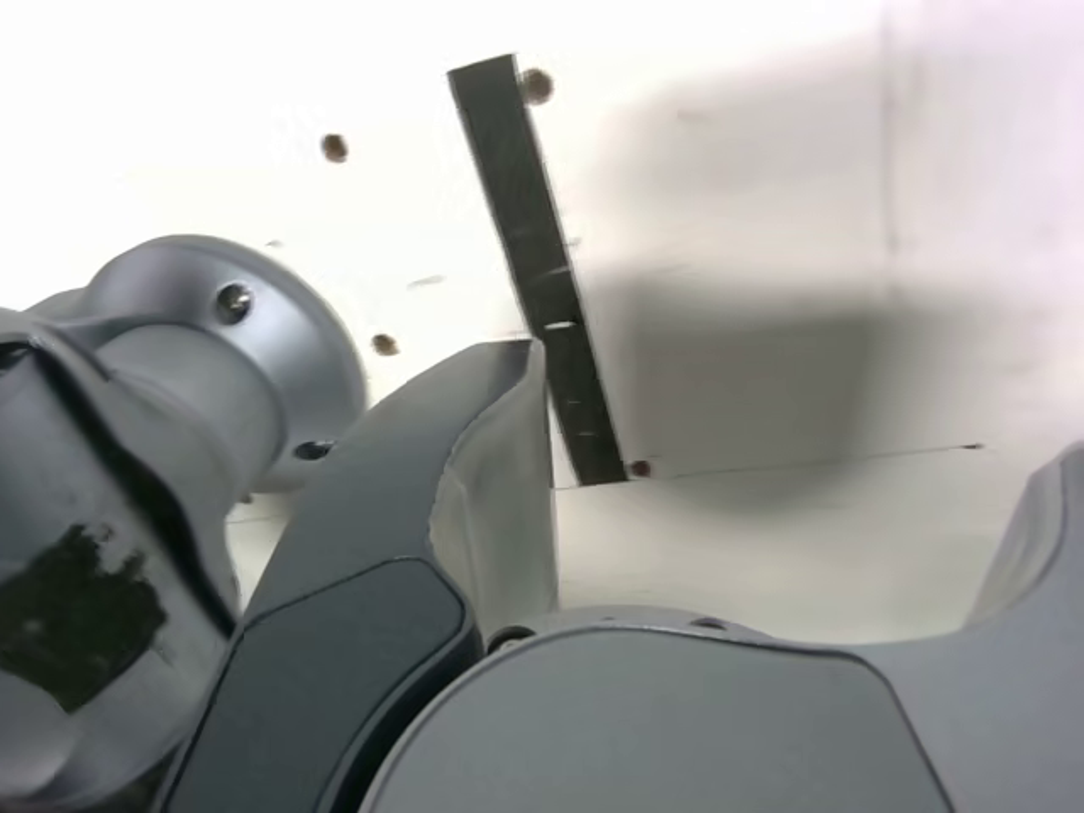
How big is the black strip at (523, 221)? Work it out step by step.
Real size ~ 14.8 cm
Edge pixels: (480, 62), (596, 483)
Size in the image = sqrt((596 - 480)**2 + (483 - 62)**2) = 437 px
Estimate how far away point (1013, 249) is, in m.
0.184
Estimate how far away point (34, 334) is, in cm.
14.9
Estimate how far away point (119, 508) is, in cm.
16.6
